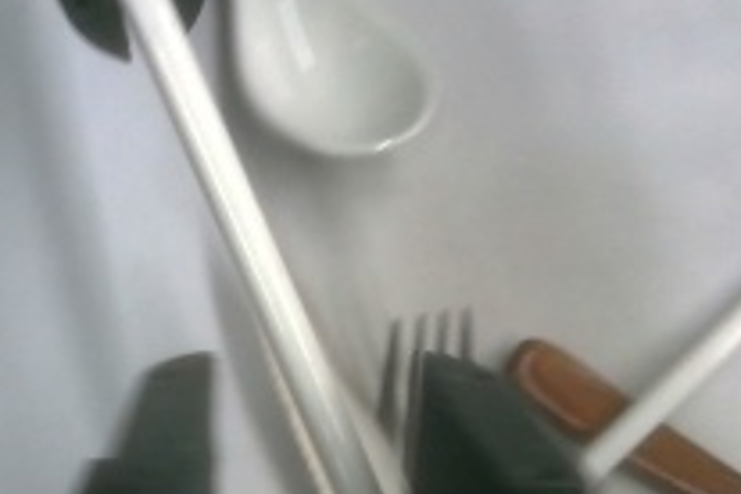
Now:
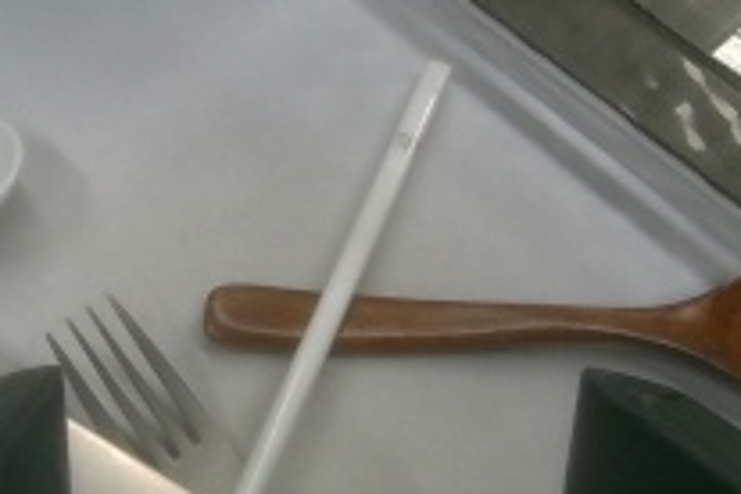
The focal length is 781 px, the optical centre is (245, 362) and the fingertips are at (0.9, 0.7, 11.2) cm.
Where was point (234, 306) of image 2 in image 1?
[542, 367]
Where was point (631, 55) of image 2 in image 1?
out of view
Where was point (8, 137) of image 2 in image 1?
[422, 83]
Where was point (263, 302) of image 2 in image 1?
[571, 378]
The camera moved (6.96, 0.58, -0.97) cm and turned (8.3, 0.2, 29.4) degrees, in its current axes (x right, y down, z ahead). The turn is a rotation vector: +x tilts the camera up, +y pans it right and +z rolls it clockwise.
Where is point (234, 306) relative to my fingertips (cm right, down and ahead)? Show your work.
Match in image 1: (542, 367)
Lens distortion: small
Corrected for the turn = (542, 367) rotated by (-8.3, -0.2, -29.4) degrees = (531, 330)
Shift in x = 531 - 234 = 297 px
Pixels from centre = 531 - 245 = 286 px
Depth = (focal length · move right - pixels from centre · move ahead) / shift = (781 · 6.96 - 286 · (-0.97)) / 297 = (5435.76 - (-277.42)) / 297 = 5713.18 / 297 = 19.2 cm
Right of the camera = (x - centre x) · depth / focal length = (234 - 245) · 19.2 / 781 = -0.3 cm
Down from the camera = (y - centre y) · depth / focal length = (306 - 362) · 19.2 / 781 = -1.4 cm
From the fingertips = (right, down, depth) - fingertips = (-0.3, -1.4, 19.2) - (0.9, 0.7, 11.2) = (-1.2, -2.1, 8.0) cm
Between the fingers? no
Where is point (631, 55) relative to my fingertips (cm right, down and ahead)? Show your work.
Match in image 1: out of view, so can't triangulate
Depth by eye ≈ 19.8 cm
Right of the camera ≈ 9.9 cm
Down from the camera ≈ -7.9 cm
From the fingertips = (right, down, depth) - fingertips = (9.9, -7.9, 19.8) - (0.9, 0.7, 11.2) = (9.0, -8.6, 8.6) cm
Between the fingers? no
